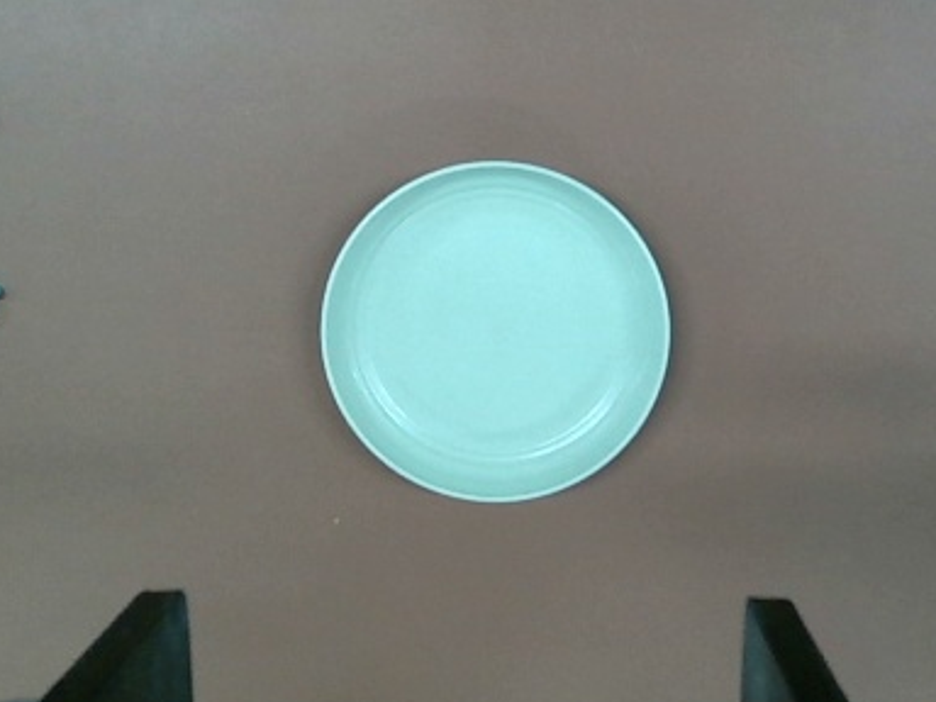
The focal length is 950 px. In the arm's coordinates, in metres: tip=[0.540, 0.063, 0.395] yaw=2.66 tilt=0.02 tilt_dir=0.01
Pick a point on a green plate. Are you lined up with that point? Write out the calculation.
Green plate: pixel (496, 330)
Where the gripper would land: (521, 293)
Error right in the picture ≈ -0.016 m
Error up in the picture ≈ -0.022 m
Picture right, in the arm's axes = (cos(yaw), sin(yaw)) = (cos(2.66), sin(2.66)) = (-0.886, 0.463)
Picture up, in the arm's axes = (-sin(yaw), cos(yaw)) = (-0.463, -0.886)
Move = error right × picture right + error up × picture up = -0.016 × (-0.886, 0.463) + (-0.022) × (-0.463, -0.886) = (0.024, 0.012) m
Target = tip + move = (0.540, 0.063) + (0.024, 0.012) = (0.564, 0.075) m
Distance to move = √(0.024² + 0.012²) = 0.027 m
Lined up (within 0.02 m)? 0.027 ≥ 0.02, so no
